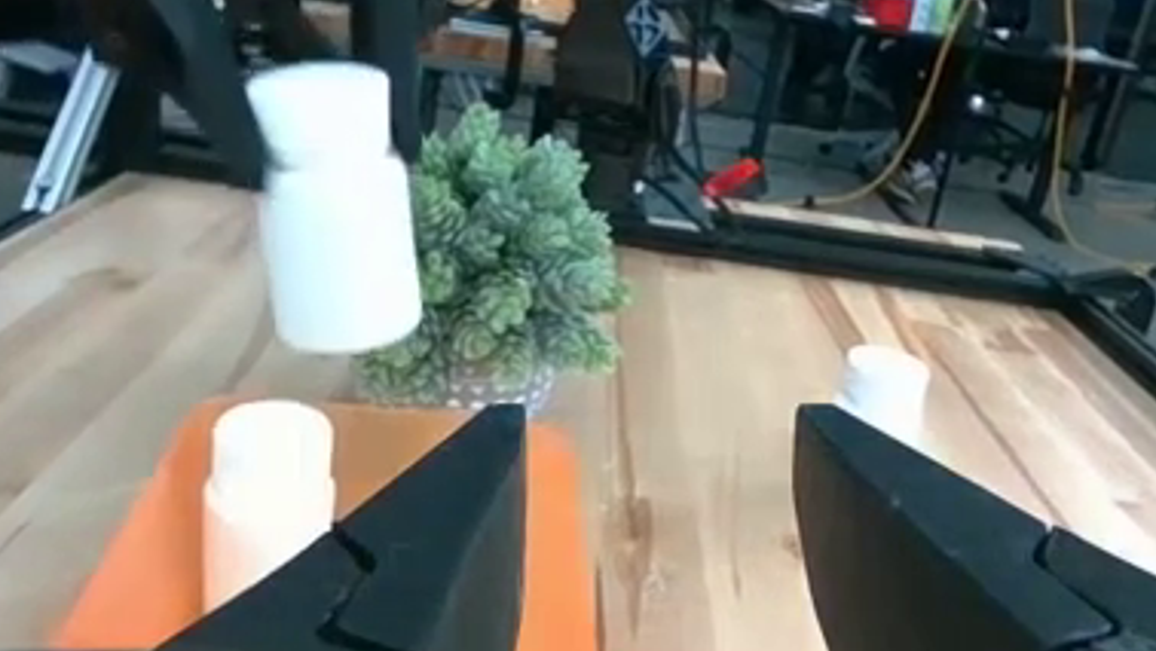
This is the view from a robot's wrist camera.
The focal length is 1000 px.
### Ignore everything else; how wide is the bottle seen at (337,236)?
To fit around the bottle seen at (337,236), the fingers should spread 0.037 metres.

### Between the plant and the bottle seen at (337,236), which is further from where the shot was taken?
Given the bottle seen at (337,236) and the plant, the farther one from the lens is the plant.

### Please tell me how long the bottle seen at (337,236) is.
Measured along its longest side, the bottle seen at (337,236) is about 0.077 metres.

### What distance separates the plant seen at (515,242) from the bottle seen at (337,236)?
A straight line from the plant seen at (515,242) to the bottle seen at (337,236) would be 0.150 metres long.

